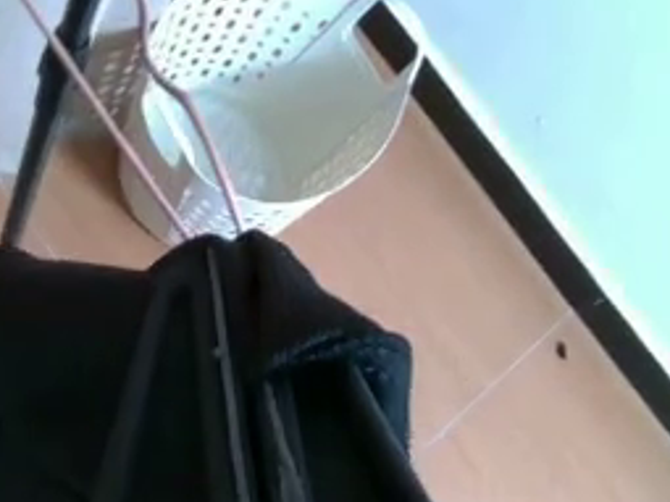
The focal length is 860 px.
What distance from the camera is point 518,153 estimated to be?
175.2 centimetres

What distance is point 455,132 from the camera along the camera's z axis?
1829 mm

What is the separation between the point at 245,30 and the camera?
146.8 cm

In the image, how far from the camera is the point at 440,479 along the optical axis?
1.548 meters

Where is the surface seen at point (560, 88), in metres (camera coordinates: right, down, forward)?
(0.380, -0.281, 1.625)

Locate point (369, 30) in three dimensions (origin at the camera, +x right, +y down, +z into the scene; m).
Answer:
(0.058, -0.451, 1.843)

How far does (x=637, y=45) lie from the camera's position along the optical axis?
149.7cm

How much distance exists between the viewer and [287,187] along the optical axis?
1.602 m

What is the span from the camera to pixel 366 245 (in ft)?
5.502

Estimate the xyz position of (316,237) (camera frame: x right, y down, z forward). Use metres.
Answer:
(-0.042, -0.023, 1.636)

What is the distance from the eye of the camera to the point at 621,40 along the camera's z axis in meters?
1.509

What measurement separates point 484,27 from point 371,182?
13.44 inches

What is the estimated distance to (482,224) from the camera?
5.969ft
